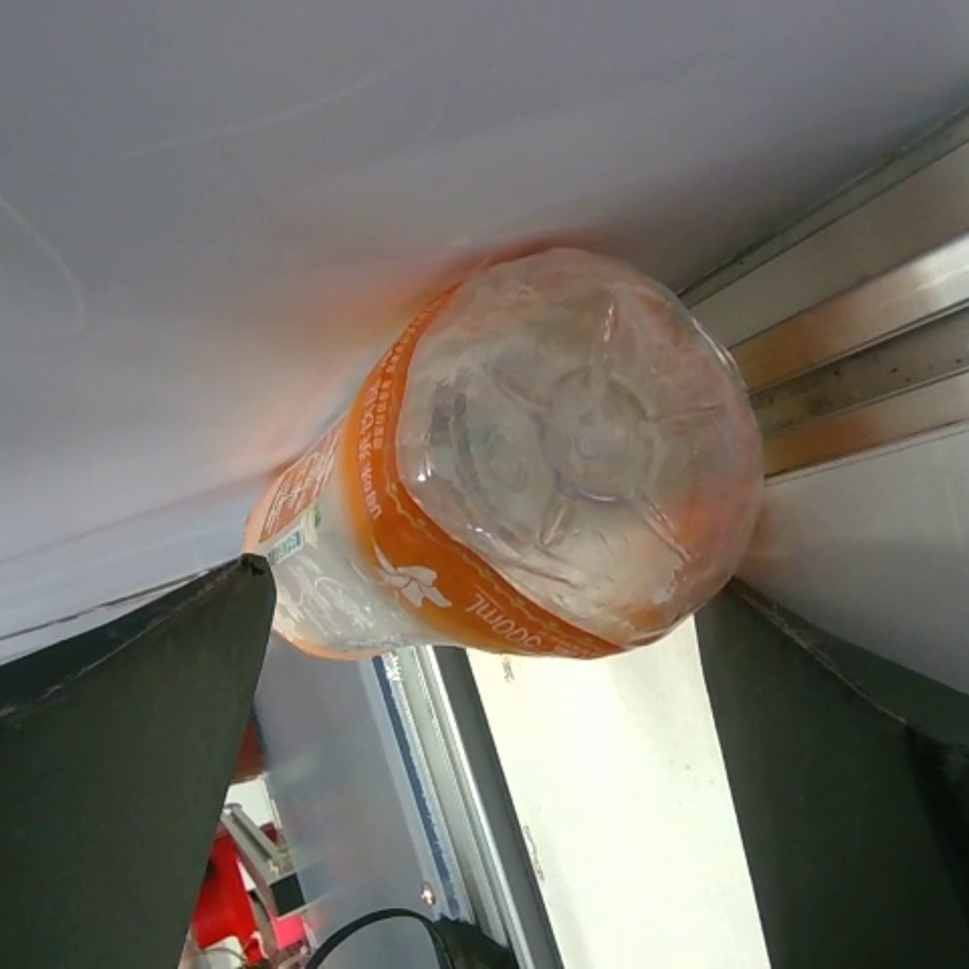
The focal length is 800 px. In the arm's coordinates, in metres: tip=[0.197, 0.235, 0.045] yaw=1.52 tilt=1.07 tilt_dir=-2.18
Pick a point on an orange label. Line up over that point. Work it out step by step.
Orange label: at (457, 574)
Where the gripper would land: (481, 584)
Gap right in the picture ≈ 0.029 m (measured parallel to the ground, though from here the point appears left of the landing spot)
Gap up in the picture ≈ 0.021 m
Picture right, in the arm's axes = (cos(yaw), sin(yaw)) = (cos(1.52), sin(1.52)) = (0.051, 0.999)
Picture up, in the arm's axes = (-sin(yaw), cos(yaw)) = (-0.999, 0.051)
Move = gap right × picture right + gap up × picture up = 0.029 × (0.051, 0.999) + 0.021 × (-0.999, 0.051) = (-0.019, 0.030) m
Target = tip + move = (0.197, 0.235) + (-0.019, 0.030) = (0.178, 0.265) m
Length of the move = √((-0.019)² + 0.030²) = 0.036 m
Already lined up (within 0.02 m)? 0.036 ≥ 0.02, so no
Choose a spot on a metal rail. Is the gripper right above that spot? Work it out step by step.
Metal rail: at (959, 303)
Where the gripper would land: (481, 584)
Gap right in the picture ≈ 0.048 m
Gap up in the picture ≈ 0.055 m
Picture right, in the arm's axes = (cos(yaw), sin(yaw)) = (cos(1.52), sin(1.52)) = (0.051, 0.999)
Picture up, in the arm's axes = (-sin(yaw), cos(yaw)) = (-0.999, 0.051)
Move = gap right × picture right + gap up × picture up = 0.048 × (0.051, 0.999) + 0.055 × (-0.999, 0.051) = (-0.052, 0.051) m
Target = tip + move = (0.197, 0.235) + (-0.052, 0.051) = (0.145, 0.286) m
Length of the move = √((-0.052)² + 0.051²) = 0.073 m
Lined up (within 0.02 m)? 0.073 ≥ 0.02, so no
